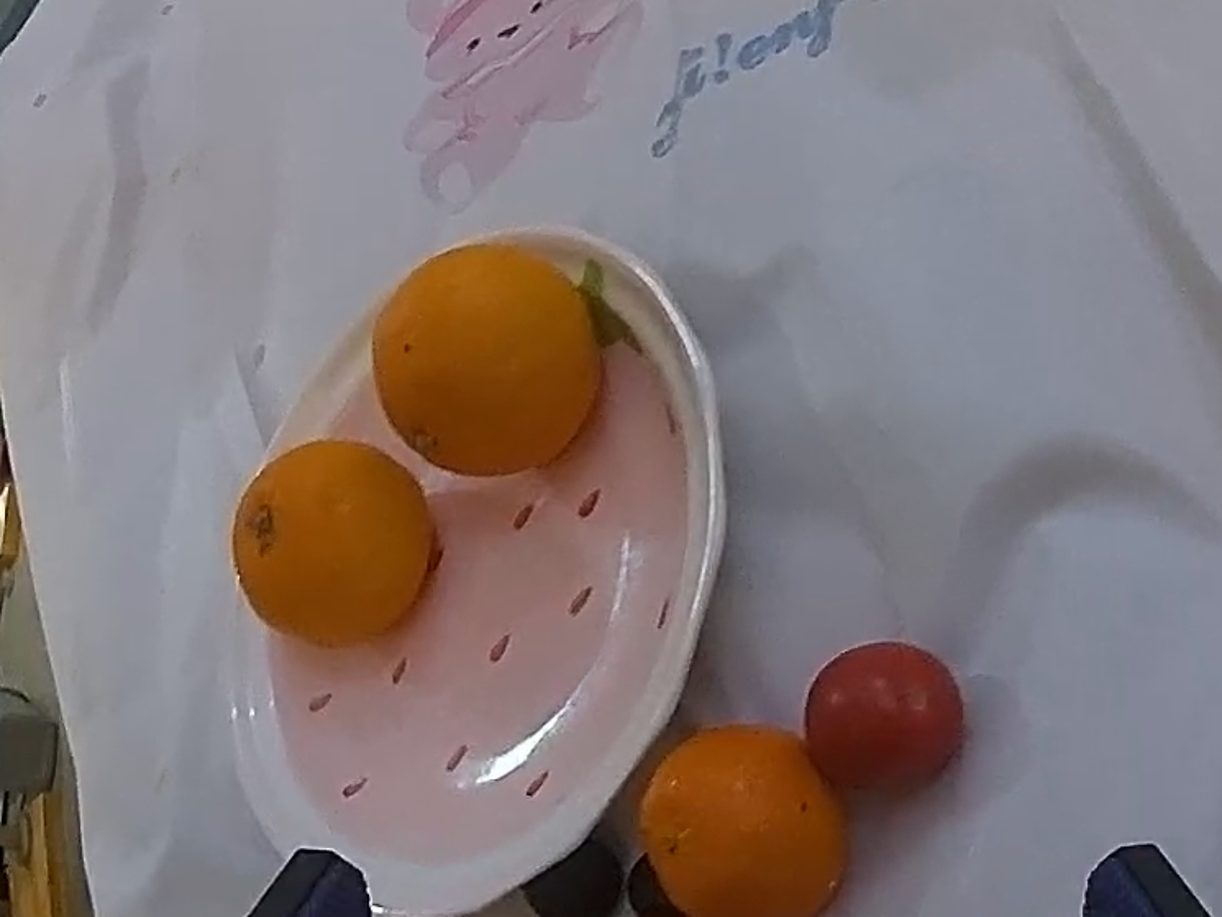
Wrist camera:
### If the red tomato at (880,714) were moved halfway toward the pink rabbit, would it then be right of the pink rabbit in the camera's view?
yes

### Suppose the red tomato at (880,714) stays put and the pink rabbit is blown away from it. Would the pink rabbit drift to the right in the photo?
no

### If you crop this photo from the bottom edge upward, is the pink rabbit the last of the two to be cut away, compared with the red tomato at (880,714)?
yes

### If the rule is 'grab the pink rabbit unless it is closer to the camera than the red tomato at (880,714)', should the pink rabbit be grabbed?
yes

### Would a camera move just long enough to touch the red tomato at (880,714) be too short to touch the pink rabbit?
yes

